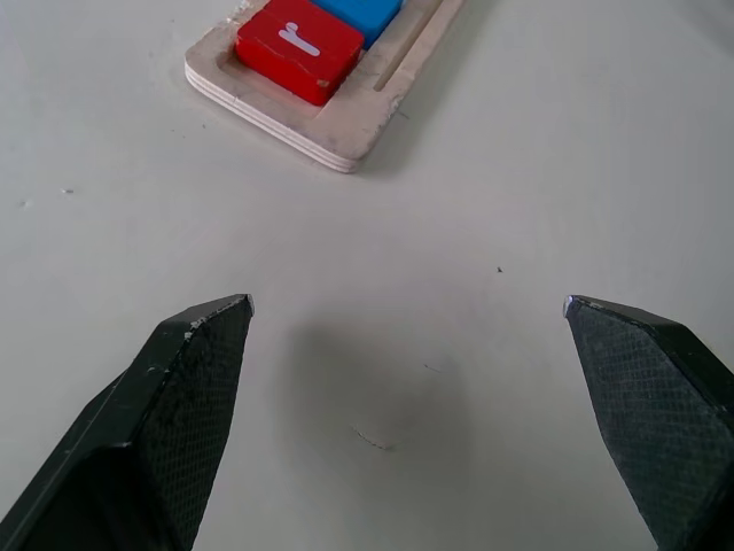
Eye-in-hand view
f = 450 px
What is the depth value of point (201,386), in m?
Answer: The depth is 0.072 m.
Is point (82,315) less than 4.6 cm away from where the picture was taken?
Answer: no
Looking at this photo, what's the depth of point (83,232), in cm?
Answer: I'd say 12.0 cm.
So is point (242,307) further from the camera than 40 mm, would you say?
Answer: yes
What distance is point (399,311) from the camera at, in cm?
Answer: 13.3 cm, roughly.
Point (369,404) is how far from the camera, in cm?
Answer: I'd say 12.0 cm.
